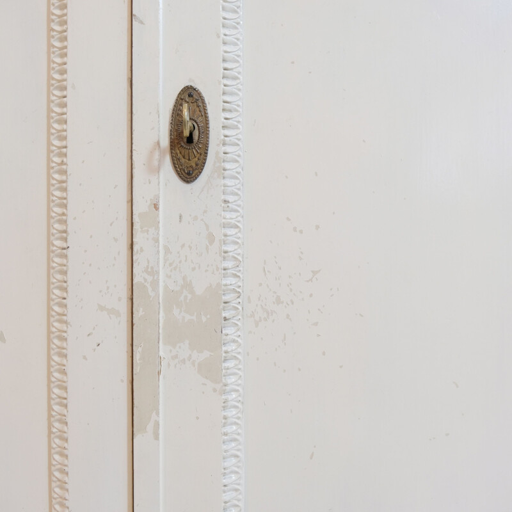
From where the picture was taken, the brass hardware seen at [189, 134] is about 54 centimetres away.
The point at [332, 239] lies at roughly 55 centimetres from the camera.
The direct distance between the point at [332, 239] and the brass hardware seen at [189, 134] works out to 15 centimetres.
From the point at [260, 204] to the point at [148, 312] it is 14 centimetres.
The camera sees the point at [237, 95] at a depth of 55 centimetres.
From the lens, the point at [148, 312] is about 56 centimetres away.
The distance from the camera to the point at [260, 204] is 56 centimetres.
